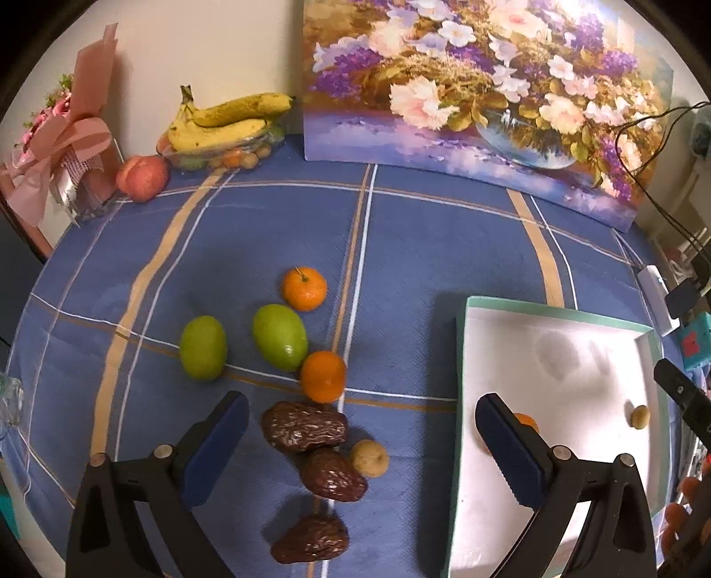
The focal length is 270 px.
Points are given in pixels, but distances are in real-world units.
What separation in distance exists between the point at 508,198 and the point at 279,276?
313 mm

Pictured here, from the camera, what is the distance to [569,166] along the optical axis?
27.0cm

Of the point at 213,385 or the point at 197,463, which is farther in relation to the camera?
the point at 213,385

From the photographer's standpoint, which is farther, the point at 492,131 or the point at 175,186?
the point at 175,186

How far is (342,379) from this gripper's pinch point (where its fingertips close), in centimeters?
4.6

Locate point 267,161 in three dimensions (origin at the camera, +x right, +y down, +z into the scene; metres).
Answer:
(-0.135, -0.222, 0.340)

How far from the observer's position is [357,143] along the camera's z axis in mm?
312

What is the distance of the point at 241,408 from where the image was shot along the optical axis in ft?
0.32

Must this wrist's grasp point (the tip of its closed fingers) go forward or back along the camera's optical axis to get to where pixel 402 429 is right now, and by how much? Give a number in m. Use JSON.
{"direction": "forward", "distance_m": 0.049}

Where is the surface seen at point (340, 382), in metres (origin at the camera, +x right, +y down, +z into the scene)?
(-0.012, 0.045, 0.173)

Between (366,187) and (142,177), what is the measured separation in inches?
13.29

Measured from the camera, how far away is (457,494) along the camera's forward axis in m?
0.14

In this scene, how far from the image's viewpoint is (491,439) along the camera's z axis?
0.09 metres

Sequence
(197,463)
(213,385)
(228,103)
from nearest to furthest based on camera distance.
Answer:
(197,463) → (213,385) → (228,103)

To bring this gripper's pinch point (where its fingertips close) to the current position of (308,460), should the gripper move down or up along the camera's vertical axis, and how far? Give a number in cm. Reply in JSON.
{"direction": "down", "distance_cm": 5.4}

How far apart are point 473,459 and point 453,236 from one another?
210 millimetres

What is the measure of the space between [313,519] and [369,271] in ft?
0.66

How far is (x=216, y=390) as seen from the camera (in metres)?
0.19

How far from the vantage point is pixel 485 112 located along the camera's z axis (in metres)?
0.25

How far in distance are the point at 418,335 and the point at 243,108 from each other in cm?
37.1

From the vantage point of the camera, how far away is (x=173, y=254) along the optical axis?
9.82 inches

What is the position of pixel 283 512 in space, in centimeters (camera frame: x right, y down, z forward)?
(-5.3, 13.8, 14.6)

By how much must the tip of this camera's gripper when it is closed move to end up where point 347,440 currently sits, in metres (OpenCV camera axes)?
(-0.008, 0.054, 0.045)

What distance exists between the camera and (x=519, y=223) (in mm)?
283

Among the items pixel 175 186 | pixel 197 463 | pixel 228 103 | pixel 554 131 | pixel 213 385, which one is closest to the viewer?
pixel 197 463

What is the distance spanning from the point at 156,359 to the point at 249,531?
0.17 metres

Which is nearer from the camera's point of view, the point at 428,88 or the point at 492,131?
the point at 428,88
